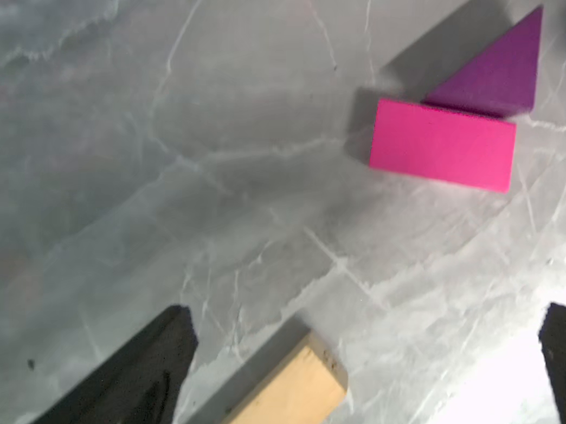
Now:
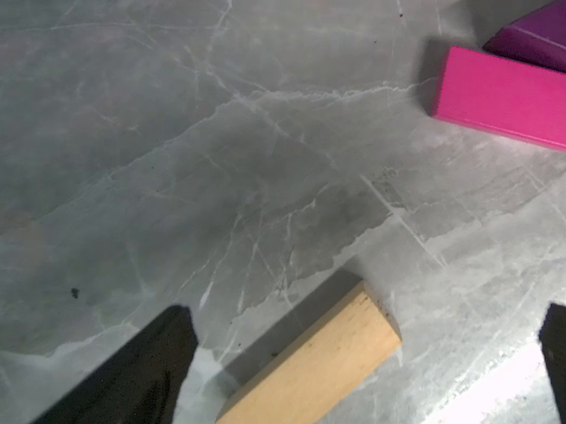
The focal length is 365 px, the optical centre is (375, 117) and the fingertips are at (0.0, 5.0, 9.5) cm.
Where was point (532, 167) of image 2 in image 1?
[470, 207]
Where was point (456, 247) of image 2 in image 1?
[400, 292]
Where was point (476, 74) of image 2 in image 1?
[405, 126]
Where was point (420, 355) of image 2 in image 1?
[370, 401]
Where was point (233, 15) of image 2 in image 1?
[173, 80]
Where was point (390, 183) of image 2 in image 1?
[333, 233]
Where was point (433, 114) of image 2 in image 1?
[369, 164]
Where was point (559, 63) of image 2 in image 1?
[486, 107]
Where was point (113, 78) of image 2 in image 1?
[59, 150]
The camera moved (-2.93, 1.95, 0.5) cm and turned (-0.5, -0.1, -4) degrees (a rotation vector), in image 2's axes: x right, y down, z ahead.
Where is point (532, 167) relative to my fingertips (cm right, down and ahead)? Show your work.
In image 1: (470, 207)
Lens distortion: small
Corrected for the turn = (470, 207) rotated by (0.5, 0.1, 4) degrees = (464, 210)
Parallax in x = 464 - 532 = -68 px
Pixels from centre = 464 - 375 = 89 px
Depth = (focal length * move right - pixels from centre * move ahead) / parallax = (365 * (-2.93) - 89 * 0.5) / (-68) = (-1069.45 - 44.5) / (-68) = -1113.95 / (-68) = 16.4 cm
Right of the camera = (x - centre x) * depth / focal length = (532 - 375) * 16.4 / 365 = 7.1 cm
Down from the camera = (y - centre y) * depth / focal length = (167 - 117) * 16.4 / 365 = 2.2 cm
Offset = (right, down, depth) - fingertips = (7.1, 2.2, 16.4) - (0.0, 5.0, 9.5) = (7.1, -2.8, 6.9) cm
Between the fingers? no
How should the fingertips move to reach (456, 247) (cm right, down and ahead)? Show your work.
In image 1: (400, 292)
Lens distortion: small
Corrected for the turn = (400, 292) rotated by (0.5, 0.1, 4) degrees = (388, 289)
Parallax in x = 388 - 456 = -68 px
Pixels from centre = 388 - 375 = 13 px
Depth = (focal length * move right - pixels from centre * move ahead) / parallax = (365 * (-2.93) - 13 * 0.5) / (-68) = (-1069.45 - 6.5) / (-68) = -1075.95 / (-68) = 15.8 cm
Right of the camera: about 3.5 cm
Down from the camera: about 5.3 cm
Offset = (right, down, depth) - fingertips = (3.5, 5.3, 15.8) - (0.0, 5.0, 9.5) = (3.5, 0.3, 6.3) cm
Between the fingers? no
